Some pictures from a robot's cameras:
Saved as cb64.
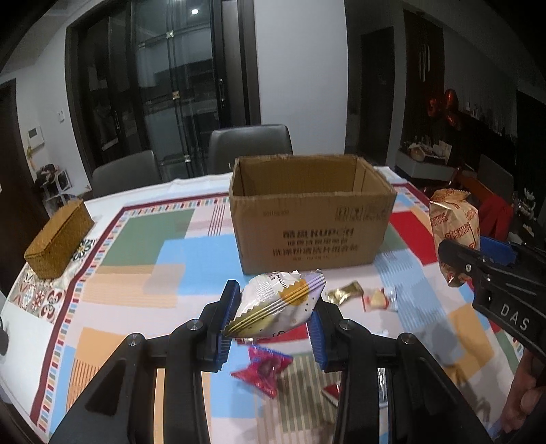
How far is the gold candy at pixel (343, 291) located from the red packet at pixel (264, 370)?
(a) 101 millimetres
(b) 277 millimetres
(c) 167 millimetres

c

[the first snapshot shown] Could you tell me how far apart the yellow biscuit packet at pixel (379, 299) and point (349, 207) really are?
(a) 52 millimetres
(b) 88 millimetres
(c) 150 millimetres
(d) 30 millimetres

c

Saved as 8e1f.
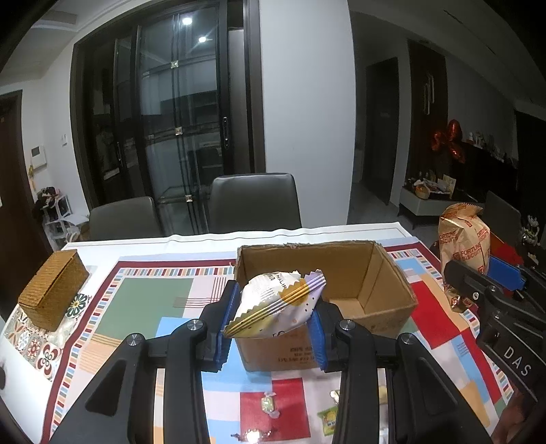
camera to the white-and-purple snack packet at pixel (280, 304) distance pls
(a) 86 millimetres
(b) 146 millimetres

a

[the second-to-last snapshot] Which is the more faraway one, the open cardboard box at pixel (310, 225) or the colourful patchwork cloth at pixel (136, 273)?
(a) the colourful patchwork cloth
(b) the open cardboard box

a

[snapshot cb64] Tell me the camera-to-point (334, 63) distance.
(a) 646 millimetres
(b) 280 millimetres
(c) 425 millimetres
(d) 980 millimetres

d

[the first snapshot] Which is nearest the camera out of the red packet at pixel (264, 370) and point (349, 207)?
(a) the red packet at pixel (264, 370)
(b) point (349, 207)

a

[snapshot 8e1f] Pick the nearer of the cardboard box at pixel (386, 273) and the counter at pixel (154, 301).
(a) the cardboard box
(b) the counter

a

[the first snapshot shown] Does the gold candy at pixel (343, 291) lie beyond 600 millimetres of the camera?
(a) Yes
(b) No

b

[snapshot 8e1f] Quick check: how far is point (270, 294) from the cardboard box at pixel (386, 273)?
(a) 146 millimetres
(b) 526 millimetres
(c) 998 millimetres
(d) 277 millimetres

d

